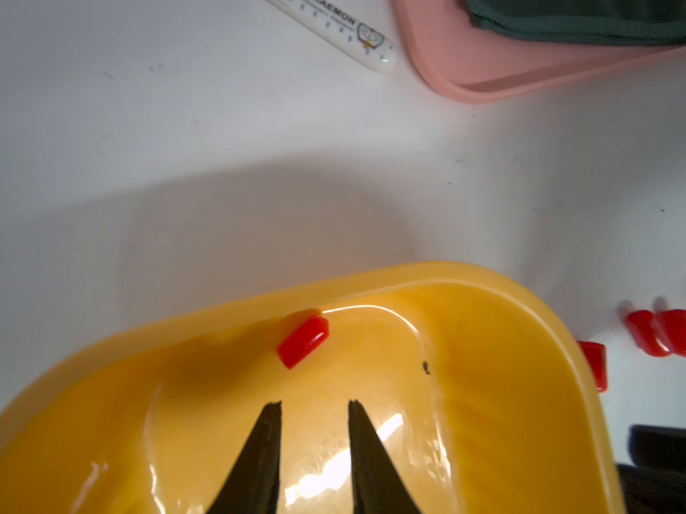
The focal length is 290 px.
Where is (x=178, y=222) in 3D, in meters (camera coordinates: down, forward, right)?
(-0.014, 0.119, -0.072)

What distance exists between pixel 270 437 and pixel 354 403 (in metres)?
0.029

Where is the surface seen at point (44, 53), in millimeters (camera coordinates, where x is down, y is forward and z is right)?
(-81, 108, -127)

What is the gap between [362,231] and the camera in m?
0.139

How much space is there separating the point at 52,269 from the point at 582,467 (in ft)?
0.660

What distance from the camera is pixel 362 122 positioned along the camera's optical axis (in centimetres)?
14.1

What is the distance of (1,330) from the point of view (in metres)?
0.102

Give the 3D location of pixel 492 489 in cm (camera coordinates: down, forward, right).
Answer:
(9.4, 13.3, 6.4)

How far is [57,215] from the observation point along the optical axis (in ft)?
0.354

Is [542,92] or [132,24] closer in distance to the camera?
[132,24]

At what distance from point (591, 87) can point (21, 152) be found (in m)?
0.284

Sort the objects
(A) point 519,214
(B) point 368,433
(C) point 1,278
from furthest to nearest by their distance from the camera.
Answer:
(A) point 519,214
(C) point 1,278
(B) point 368,433

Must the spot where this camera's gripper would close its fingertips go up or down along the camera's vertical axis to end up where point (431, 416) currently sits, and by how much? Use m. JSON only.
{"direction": "down", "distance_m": 0.023}

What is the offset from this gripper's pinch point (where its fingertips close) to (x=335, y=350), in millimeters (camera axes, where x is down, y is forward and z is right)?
(-8, 38, 6)

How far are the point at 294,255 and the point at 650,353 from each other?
200 millimetres

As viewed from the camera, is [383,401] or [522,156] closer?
[383,401]

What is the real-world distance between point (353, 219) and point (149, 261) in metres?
0.092

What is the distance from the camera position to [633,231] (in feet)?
0.582

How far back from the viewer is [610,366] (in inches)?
6.75

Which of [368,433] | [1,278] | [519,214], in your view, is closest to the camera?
[368,433]

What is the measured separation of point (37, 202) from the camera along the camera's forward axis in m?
0.106

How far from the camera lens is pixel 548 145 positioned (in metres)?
0.166

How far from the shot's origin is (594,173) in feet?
0.565

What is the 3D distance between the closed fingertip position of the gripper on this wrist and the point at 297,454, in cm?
4.9

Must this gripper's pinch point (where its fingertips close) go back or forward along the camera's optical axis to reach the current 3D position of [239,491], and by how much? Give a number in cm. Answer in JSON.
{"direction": "back", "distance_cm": 3.5}

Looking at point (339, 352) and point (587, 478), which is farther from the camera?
point (339, 352)

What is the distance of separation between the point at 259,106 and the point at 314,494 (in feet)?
0.549
